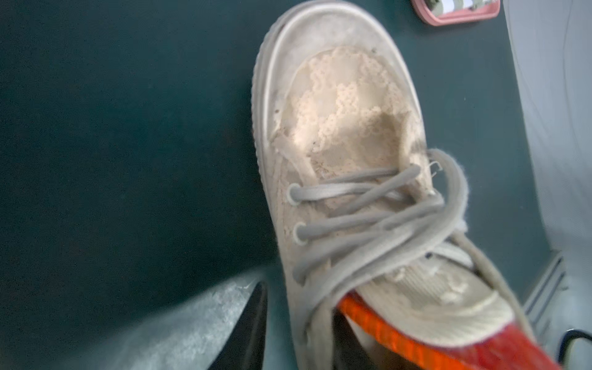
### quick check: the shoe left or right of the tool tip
right

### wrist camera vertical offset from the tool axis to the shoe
up: 3.0 cm

